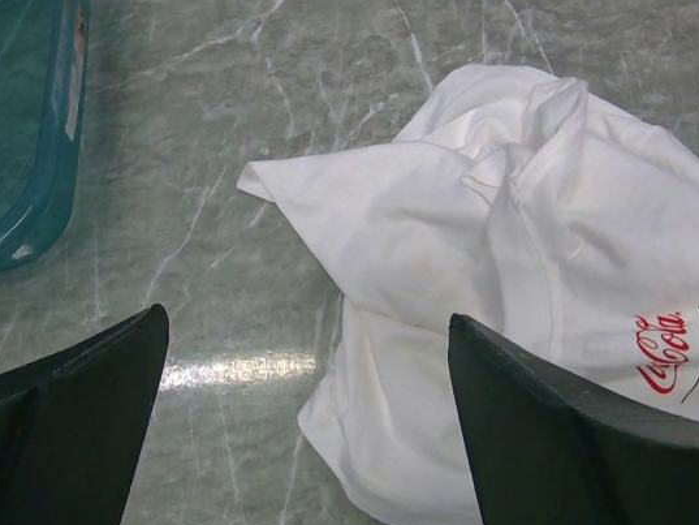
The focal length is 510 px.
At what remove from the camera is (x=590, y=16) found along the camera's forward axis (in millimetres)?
468

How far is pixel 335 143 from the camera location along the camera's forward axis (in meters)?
0.419

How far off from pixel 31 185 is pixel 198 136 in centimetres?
14.4

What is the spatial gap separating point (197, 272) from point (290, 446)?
144 mm

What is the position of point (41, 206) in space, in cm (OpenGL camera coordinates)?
(-19.3, 3.5, -30.8)

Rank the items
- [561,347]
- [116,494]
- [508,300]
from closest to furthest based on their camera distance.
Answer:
1. [116,494]
2. [561,347]
3. [508,300]

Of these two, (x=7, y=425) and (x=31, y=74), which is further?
(x=31, y=74)

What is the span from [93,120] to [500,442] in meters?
0.430

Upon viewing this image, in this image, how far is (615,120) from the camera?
0.369 metres

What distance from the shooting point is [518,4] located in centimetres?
47.0

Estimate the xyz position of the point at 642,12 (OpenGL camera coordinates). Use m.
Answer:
(0.266, 0.228, -0.471)

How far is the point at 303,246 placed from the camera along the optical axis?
0.391 meters

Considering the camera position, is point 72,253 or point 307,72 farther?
point 307,72

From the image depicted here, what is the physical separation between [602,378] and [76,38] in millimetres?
404

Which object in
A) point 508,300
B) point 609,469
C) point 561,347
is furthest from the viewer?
point 508,300

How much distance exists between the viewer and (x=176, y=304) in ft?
1.225

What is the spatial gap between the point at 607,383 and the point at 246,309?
237 millimetres

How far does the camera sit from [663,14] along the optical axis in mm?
471

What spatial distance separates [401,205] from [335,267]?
0.214 ft

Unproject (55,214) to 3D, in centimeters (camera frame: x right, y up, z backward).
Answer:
(-21.0, 3.4, -35.2)

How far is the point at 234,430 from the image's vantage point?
1.140 feet

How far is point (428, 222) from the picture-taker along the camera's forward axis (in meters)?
0.346
